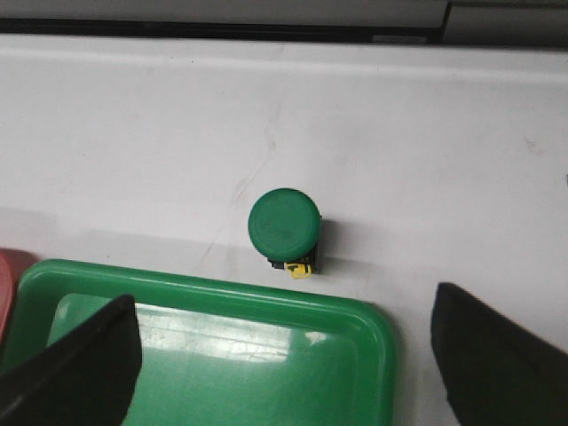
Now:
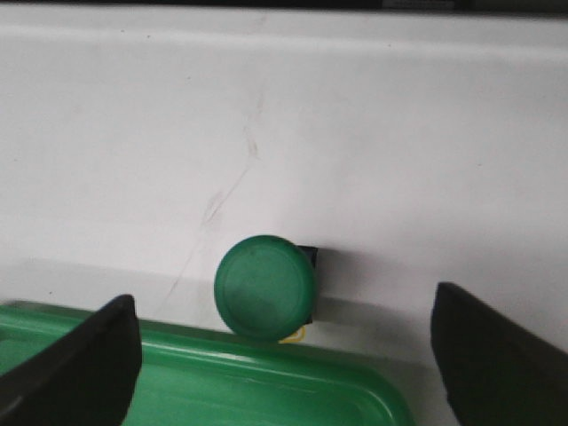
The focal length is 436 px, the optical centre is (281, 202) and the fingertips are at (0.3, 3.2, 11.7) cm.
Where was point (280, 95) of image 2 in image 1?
[293, 105]
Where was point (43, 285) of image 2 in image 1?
[104, 250]
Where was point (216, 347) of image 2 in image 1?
[239, 287]
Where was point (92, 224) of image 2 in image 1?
[144, 203]
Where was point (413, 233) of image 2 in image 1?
[397, 209]
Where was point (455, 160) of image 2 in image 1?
[430, 154]
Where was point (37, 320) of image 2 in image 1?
[103, 270]
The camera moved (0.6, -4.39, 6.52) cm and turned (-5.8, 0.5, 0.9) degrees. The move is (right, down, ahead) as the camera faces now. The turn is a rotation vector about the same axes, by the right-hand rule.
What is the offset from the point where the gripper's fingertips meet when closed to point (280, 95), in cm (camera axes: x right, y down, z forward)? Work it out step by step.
Same point in image 1: (293, 105)
Lens distortion: small
Without the rotation = (293, 105) rotated by (5.8, -0.5, -0.9) degrees = (288, 57)
Parallax in y = 57 - 95 = -38 px
Pixels from centre = 57 - 202 = -145 px
Depth = (focal length × move down - pixels from centre × move ahead) / parallax = (436 × (-4.39) - (-145) × 6.52) / (-38) = (-1914.04 - (-945.4)) / (-38) = -968.64 / (-38) = 25.5 cm
Right of the camera = (x - centre x) × depth / focal length = (280 - 281) × 25.5 / 436 = -0.1 cm
Down from the camera = (y - centre y) × depth / focal length = (95 - 202) × 25.5 / 436 = -6.3 cm
Offset = (right, down, depth) - fingertips = (-0.1, -6.3, 25.5) - (0.3, 3.2, 11.7) = (-0.4, -9.5, 13.8) cm
Between the fingers? no
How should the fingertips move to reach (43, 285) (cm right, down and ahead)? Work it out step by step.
Same point in image 1: (104, 250)
Lens distortion: small
Without the rotation = (104, 250) rotated by (5.8, -0.5, -0.9) degrees = (101, 209)
Parallax in y = 209 - 285 = -76 px
Pixels from centre = 209 - 202 = 7 px
Depth = (focal length × move down - pixels from centre × move ahead) / parallax = (436 × (-4.39) - 7 × 6.52) / (-76) = (-1914.04 - 45.64) / (-76) = -1959.68 / (-76) = 25.8 cm
Right of the camera ≈ -13.9 cm
Down from the camera ≈ 4.8 cm
Offset = (right, down, depth) - fingertips = (-13.9, 4.8, 25.8) - (0.3, 3.2, 11.7) = (-14.2, 1.6, 14.1) cm
Between the fingers? no
